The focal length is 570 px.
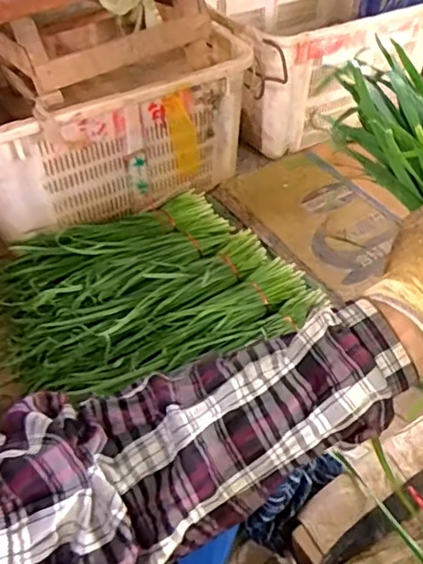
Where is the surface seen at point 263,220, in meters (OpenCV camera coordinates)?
(0.131, -0.150, 1.355)

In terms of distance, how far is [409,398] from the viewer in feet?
3.286

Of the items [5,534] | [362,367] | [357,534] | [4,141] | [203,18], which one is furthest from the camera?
[203,18]

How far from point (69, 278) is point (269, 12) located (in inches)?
45.54

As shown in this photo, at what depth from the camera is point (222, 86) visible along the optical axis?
1.245 metres

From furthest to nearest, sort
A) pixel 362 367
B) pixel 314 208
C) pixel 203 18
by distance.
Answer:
pixel 314 208, pixel 203 18, pixel 362 367

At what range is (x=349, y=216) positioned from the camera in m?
1.370

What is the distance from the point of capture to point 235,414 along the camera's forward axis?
327 mm

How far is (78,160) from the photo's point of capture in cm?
116.3

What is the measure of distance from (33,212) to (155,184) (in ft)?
0.929

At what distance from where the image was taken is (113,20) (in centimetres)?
139.8

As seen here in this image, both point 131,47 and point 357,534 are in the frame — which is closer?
point 357,534

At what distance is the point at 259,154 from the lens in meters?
1.567

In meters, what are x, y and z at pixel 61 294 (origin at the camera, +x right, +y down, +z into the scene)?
(-0.275, 0.020, 1.093)

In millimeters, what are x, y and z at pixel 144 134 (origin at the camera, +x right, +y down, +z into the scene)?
(-136, -315, 1209)

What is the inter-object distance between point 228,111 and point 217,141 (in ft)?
0.255

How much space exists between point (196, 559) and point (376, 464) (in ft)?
0.932

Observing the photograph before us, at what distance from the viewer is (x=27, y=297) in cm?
112.4

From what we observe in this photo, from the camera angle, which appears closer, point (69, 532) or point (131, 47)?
point (69, 532)

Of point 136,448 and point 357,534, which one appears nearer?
point 136,448

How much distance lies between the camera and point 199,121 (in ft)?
4.167

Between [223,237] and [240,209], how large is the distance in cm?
16.5

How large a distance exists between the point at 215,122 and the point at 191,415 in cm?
107.5
